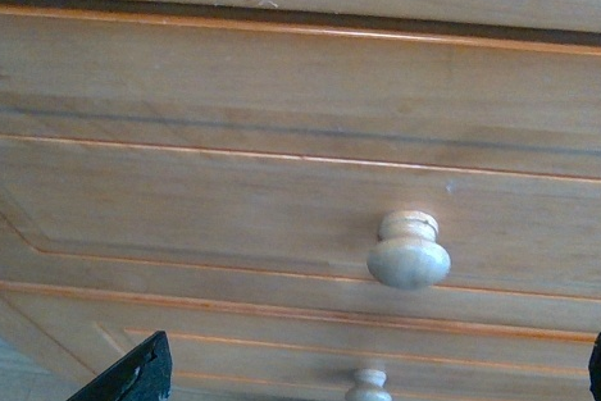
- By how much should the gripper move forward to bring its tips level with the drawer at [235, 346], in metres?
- I'd say 0.134 metres.
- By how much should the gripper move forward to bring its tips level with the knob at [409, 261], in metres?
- I'd say 0.053 metres.
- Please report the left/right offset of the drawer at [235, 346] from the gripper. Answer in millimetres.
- Probably 60 millimetres to the left.
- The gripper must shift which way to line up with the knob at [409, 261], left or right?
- Going by the photo, right.
